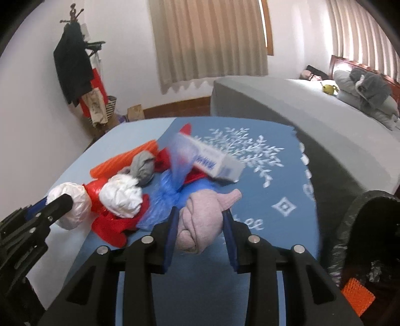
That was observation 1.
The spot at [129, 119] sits 1.869 metres from the camera.
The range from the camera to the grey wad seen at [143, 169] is 0.209 metres.
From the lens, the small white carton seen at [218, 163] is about 0.179 metres away.
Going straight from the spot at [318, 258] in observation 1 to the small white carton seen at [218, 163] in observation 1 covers 0.168 metres.
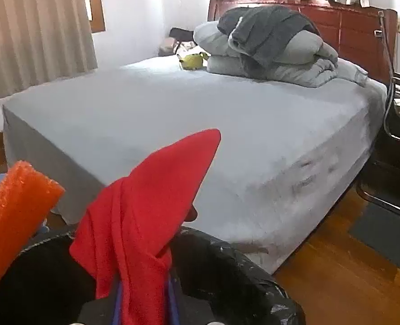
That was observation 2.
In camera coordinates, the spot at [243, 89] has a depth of 1.130 metres.
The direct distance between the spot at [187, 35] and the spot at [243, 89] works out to 1.894 metres.
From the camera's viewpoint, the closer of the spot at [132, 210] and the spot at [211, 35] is the spot at [132, 210].
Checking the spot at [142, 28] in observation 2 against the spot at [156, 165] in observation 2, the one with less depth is the spot at [156, 165] in observation 2.
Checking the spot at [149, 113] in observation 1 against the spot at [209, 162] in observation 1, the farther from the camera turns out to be the spot at [149, 113] in observation 1.
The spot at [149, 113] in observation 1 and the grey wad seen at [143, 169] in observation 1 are 2.057 metres apart.
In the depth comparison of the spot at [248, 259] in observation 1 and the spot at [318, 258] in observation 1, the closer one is the spot at [248, 259] in observation 1.
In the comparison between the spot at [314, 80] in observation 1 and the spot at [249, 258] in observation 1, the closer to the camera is the spot at [249, 258] in observation 1.
